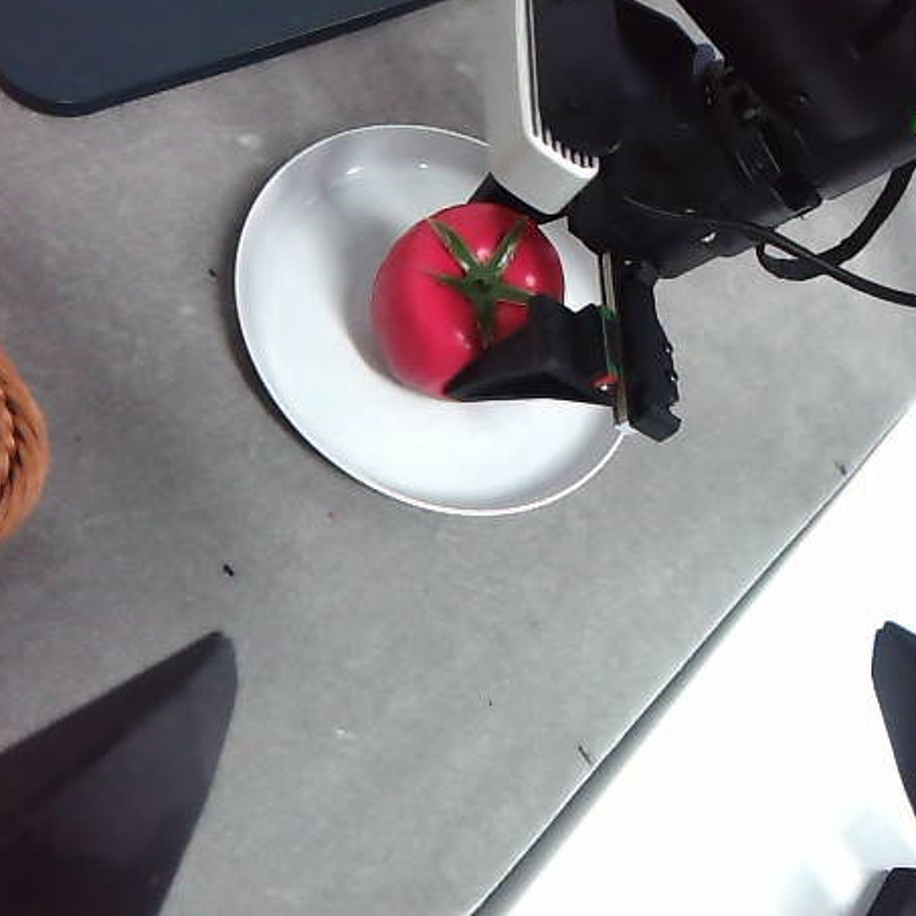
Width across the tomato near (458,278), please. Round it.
Approx. 6 cm
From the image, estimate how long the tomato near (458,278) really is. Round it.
Approx. 8 cm
